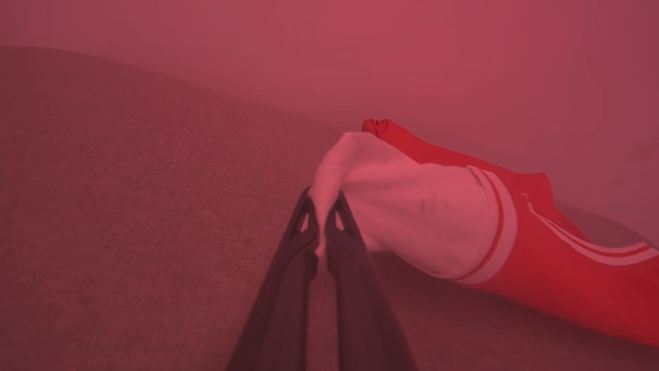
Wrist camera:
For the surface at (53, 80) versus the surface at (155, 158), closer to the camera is the surface at (155, 158).
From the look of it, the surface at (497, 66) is 47 cm from the camera.
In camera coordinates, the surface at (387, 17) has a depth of 42 cm.
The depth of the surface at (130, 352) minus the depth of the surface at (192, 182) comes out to -8 cm.
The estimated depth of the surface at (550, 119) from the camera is 53 cm.
